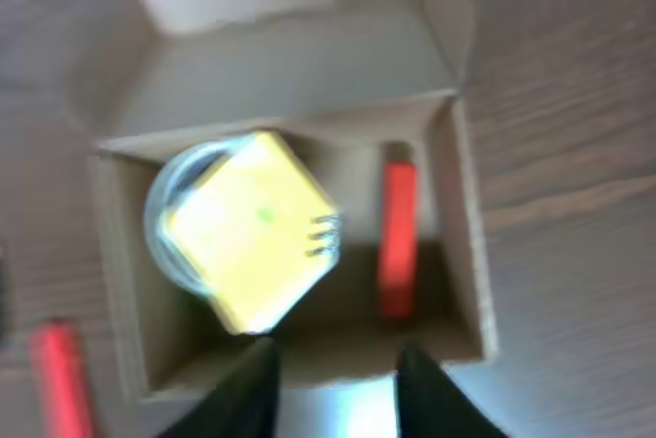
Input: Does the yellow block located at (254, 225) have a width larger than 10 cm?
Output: no
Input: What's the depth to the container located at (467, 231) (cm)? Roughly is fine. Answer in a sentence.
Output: The container located at (467, 231) sits 21 cm from the camera.
